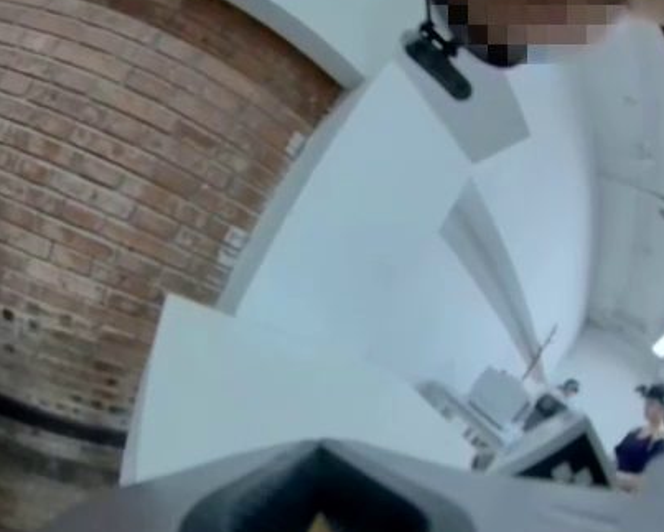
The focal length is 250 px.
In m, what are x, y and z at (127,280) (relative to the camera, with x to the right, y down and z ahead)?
(-0.528, 0.017, 0.533)

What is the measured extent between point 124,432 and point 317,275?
2.972 feet

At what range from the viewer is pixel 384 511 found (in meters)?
0.052

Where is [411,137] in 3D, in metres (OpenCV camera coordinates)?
(0.196, -0.324, 0.600)

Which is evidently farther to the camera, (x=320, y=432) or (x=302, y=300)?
(x=302, y=300)

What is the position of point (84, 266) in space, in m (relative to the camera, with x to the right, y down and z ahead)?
(-0.618, -0.032, 0.469)

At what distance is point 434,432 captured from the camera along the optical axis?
51.0 centimetres

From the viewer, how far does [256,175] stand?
63.3cm

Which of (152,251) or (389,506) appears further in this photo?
(152,251)

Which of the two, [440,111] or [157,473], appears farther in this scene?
[440,111]

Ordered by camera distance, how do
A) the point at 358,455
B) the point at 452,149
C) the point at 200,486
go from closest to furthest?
the point at 200,486
the point at 358,455
the point at 452,149

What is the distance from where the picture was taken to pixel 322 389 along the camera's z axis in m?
0.414

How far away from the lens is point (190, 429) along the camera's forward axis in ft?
0.583

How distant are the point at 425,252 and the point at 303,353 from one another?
2.317 feet

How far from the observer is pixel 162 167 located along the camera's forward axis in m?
0.520

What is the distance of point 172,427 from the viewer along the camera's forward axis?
16.7 centimetres

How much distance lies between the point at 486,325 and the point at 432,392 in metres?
0.593

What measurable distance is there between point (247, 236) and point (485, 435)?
1.357 m

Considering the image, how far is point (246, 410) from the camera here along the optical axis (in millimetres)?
250

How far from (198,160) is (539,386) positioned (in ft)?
15.196

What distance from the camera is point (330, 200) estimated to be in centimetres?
54.7

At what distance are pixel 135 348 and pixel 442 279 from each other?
4.020 feet

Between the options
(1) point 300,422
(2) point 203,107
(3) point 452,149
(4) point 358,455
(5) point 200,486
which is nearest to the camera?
(5) point 200,486
